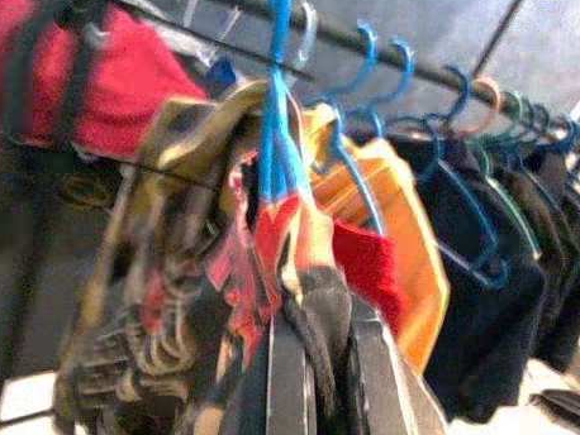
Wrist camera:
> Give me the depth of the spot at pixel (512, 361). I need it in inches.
Roughly 22.0 in.
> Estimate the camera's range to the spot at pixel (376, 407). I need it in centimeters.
Roughly 7.1 cm.
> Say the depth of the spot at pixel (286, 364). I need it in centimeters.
Roughly 7.8 cm.
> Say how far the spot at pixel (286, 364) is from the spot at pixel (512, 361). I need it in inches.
Roughly 21.9 in.
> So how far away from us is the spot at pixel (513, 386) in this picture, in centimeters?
Roughly 58.2 cm.
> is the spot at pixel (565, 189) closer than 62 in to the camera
Yes.
